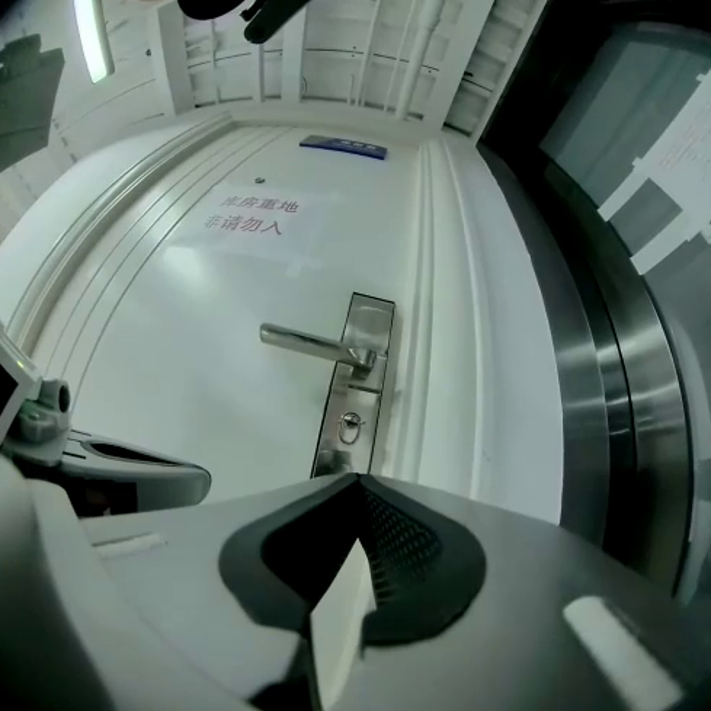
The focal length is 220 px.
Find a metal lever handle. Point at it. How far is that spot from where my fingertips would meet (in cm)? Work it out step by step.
Where the fingertips would meet: pixel (355, 470), depth ~ 10.7 cm
Metal lever handle: pixel (281, 338), depth ~ 21.9 cm
Ahead = object depth - fingertip depth = 21.9 - 10.7 = 11.2 cm
Right of the fingertips ~ -8.4 cm
Down from the fingertips ~ -8.4 cm
Distance = sqrt(ahead**2 + right**2 + down**2) = sqrt(11.2**2 + (-8.4)**2 + (-8.4)**2) = 16.3 cm
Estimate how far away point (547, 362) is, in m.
0.318
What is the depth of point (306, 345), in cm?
22.4
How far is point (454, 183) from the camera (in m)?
0.445
